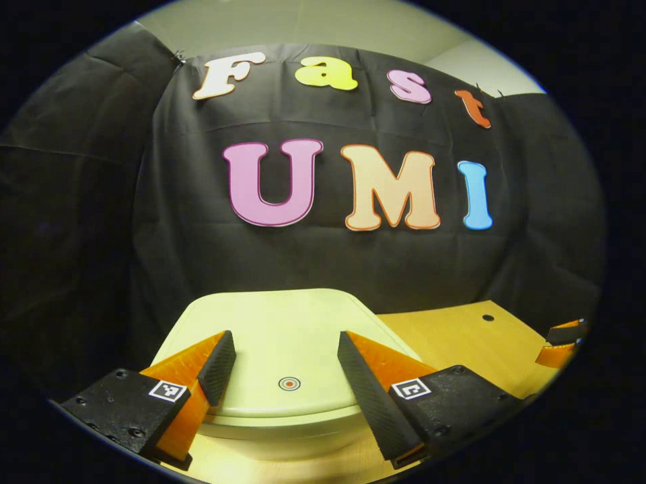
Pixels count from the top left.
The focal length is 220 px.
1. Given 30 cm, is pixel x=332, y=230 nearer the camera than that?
no
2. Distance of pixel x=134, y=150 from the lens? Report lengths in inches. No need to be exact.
17 in
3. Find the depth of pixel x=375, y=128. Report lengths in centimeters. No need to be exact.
60 cm
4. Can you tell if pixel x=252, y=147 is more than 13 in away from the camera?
yes
